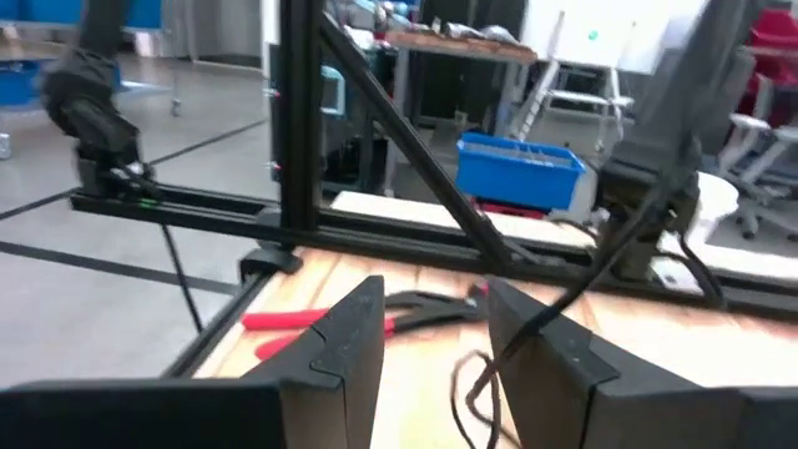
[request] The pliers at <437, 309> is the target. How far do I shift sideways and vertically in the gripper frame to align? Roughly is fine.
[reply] right: 2 centimeters / down: 14 centimeters
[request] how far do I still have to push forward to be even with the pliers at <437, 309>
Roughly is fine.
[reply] 21 centimeters
